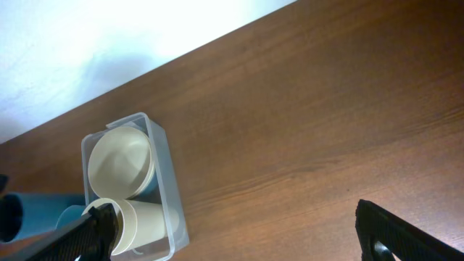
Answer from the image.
Measured along the approach axis, the fingertips are short of the container @ [162, 195] by 0.30 m.
The left/right gap between the gripper fingers and the container @ [162, 195] measures 0.14 m to the left.
